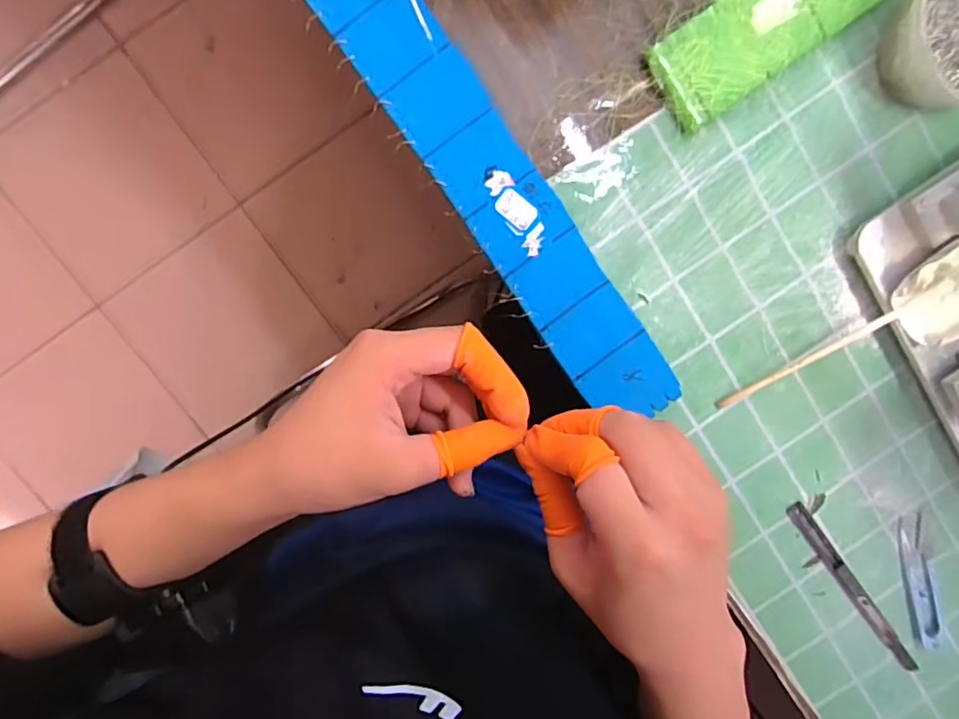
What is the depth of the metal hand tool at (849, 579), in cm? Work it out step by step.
Opposite edges: (790, 504), (909, 671)
Actual size across the line of sight ~ 14.9 cm
Size in the image = sqrt((909 - 790)**2 + (671 - 504)**2) = 205 px
Focal length ~ 560 px
Distance = focal length * actual size / size in the image = 560 * 14.9 / 205 = 40.7 cm
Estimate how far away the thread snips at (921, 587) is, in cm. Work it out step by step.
Opposite edges: (906, 518), (930, 648)
Actual size across the line of sight ~ 9.6 cm
Size in the image = sqrt((930 - 906)**2 + (648 - 518)**2) = 132 px
Distance = focal length * actual size / size in the image = 560 * 9.6 / 132 = 40.7 cm
